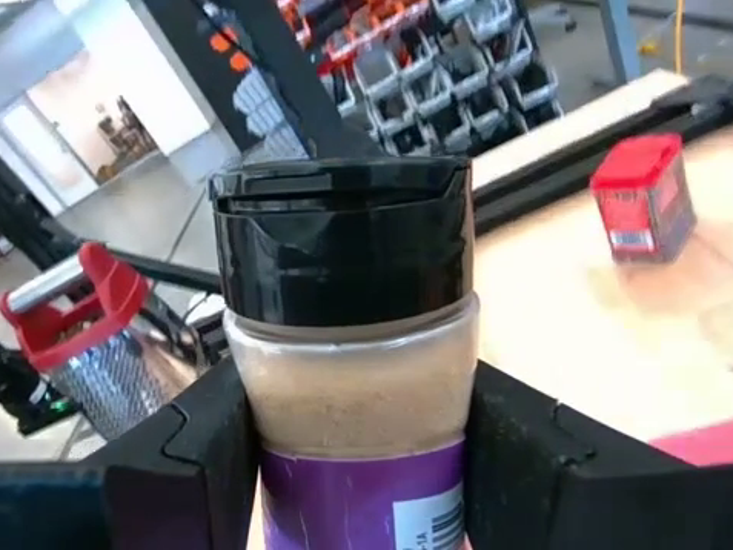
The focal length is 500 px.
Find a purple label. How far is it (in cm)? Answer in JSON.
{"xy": [344, 504], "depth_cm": 7.5}
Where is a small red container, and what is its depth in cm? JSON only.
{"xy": [638, 186], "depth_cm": 36.8}
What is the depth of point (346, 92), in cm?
204.7
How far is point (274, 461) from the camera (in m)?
0.081
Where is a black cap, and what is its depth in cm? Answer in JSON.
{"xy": [344, 232], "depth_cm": 6.6}
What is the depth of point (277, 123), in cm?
261.4
